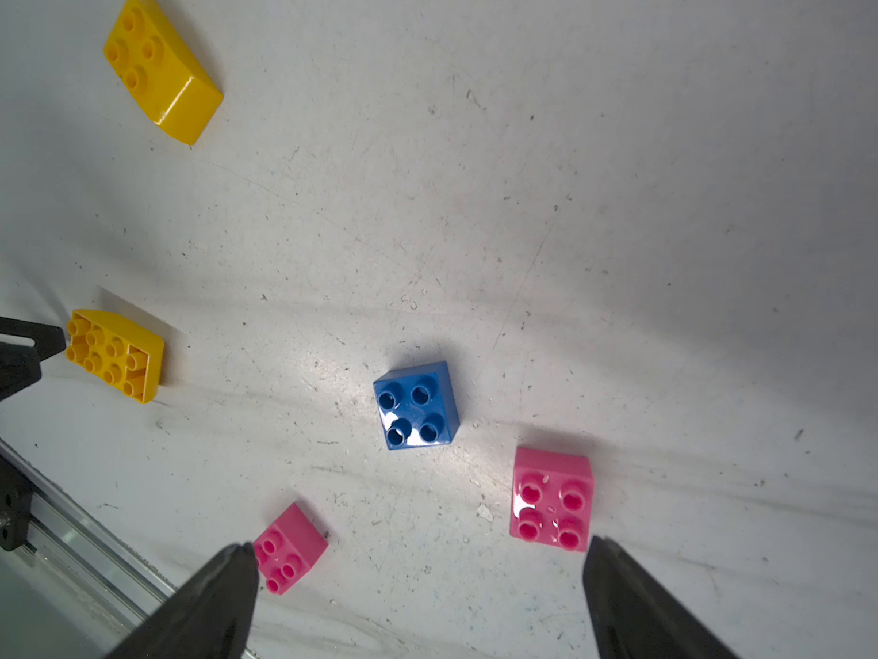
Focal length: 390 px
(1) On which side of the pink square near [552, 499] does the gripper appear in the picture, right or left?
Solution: left
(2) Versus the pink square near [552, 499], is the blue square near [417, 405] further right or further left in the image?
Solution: left
